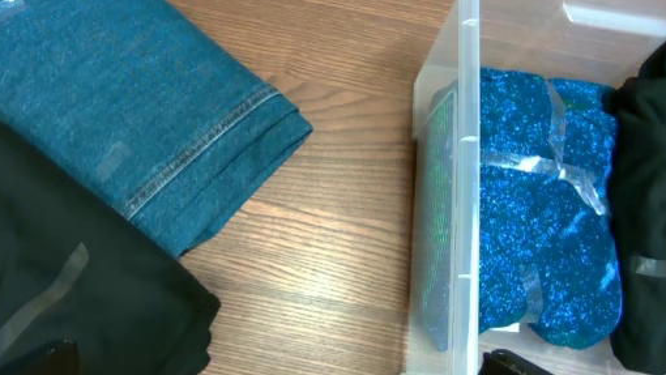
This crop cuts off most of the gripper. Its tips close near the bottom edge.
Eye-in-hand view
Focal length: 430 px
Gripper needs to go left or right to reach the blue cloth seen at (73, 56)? left
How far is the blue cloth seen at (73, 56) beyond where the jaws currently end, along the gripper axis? 27.4 cm
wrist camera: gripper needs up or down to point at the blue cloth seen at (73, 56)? up
